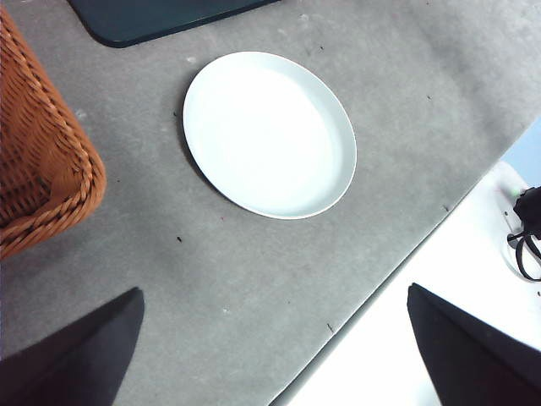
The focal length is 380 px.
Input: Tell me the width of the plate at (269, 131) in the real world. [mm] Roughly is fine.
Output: approximately 188 mm
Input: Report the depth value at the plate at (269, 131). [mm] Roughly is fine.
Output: approximately 402 mm
